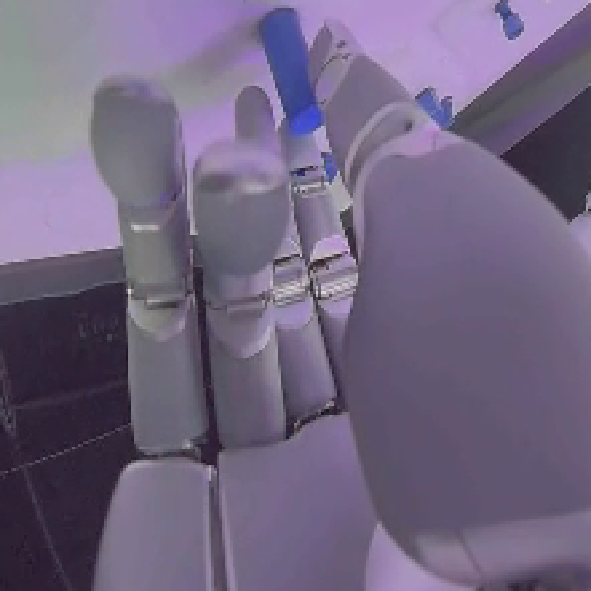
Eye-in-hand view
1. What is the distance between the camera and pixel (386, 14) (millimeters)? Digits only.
152
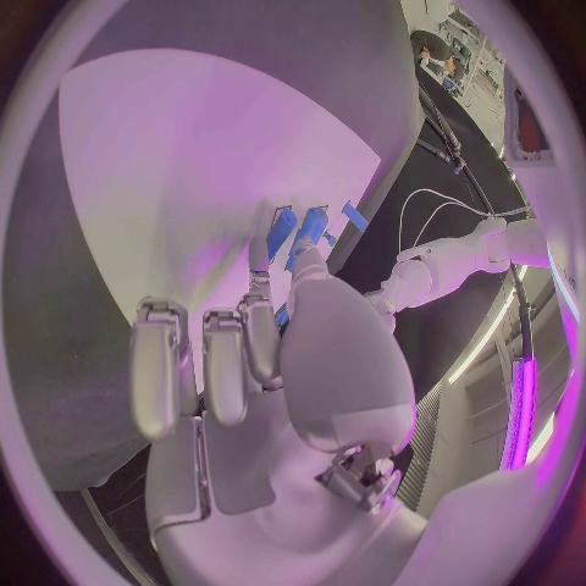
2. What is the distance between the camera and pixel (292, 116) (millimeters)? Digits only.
81
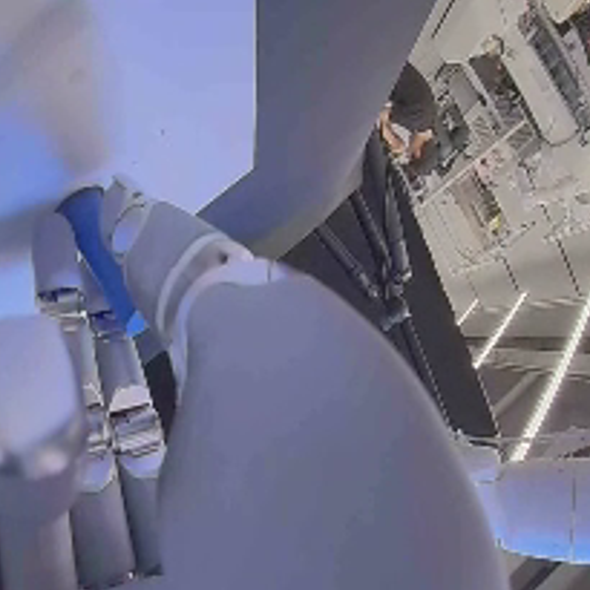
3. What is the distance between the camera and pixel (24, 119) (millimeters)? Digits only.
79
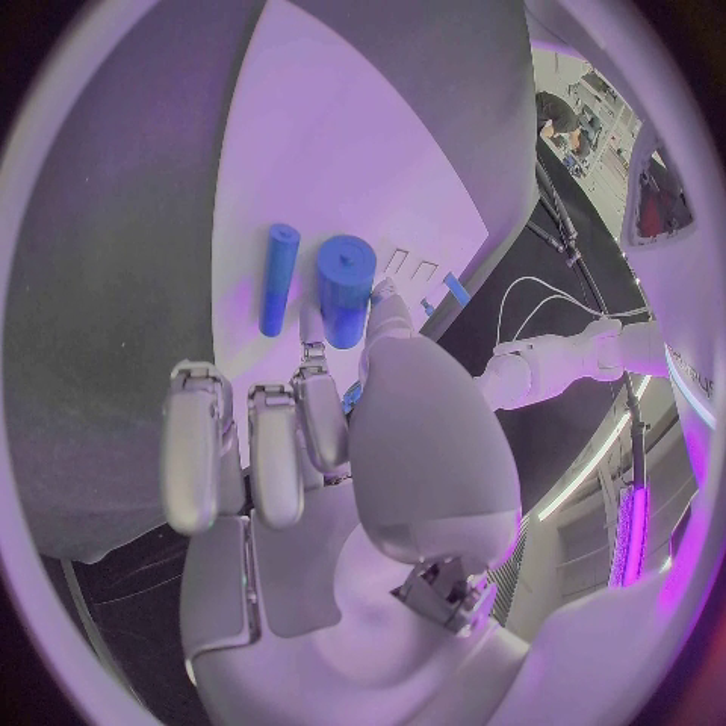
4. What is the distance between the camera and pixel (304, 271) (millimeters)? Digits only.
113
